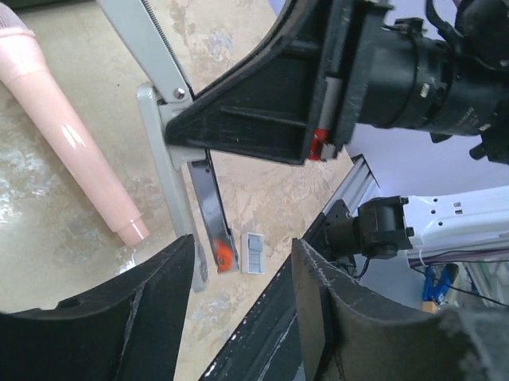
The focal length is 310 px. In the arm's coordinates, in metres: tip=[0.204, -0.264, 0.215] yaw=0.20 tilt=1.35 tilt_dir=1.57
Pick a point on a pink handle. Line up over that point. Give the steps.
Pink handle: pixel (25, 73)
Going straight down, the gripper lands at: (101, 286)
Offset right in the image ≈ -0.107 m
Offset up in the image ≈ 0.156 m
Image right, in the arm's axes = (cos(yaw), sin(yaw)) = (cos(0.20), sin(0.20)) = (0.980, 0.199)
Image up, in the arm's axes = (-sin(yaw), cos(yaw)) = (-0.199, 0.980)
Move = offset right × image right + offset up × image up = -0.107 × (0.980, 0.199) + 0.156 × (-0.199, 0.980) = (-0.136, 0.132) m
Target = tip + move = (0.204, -0.264) + (-0.136, 0.132) = (0.068, -0.132) m
Distance to move = √((-0.136)² + 0.132²) = 0.190 m
Lined up before moving (within 0.02 m)? 0.190 ≥ 0.02, so no
